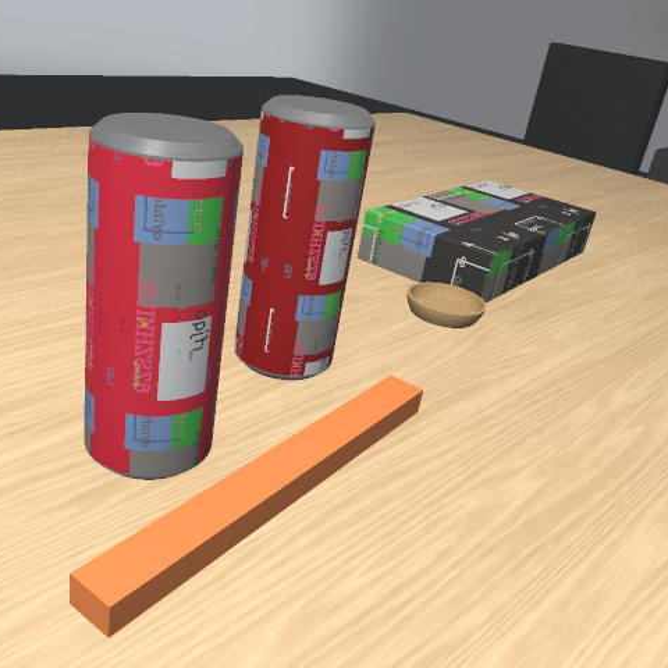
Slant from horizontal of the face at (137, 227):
90°
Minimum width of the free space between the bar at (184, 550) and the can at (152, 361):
2.0 cm
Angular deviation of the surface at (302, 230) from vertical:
0°
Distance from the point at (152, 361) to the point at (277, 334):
10.9 cm
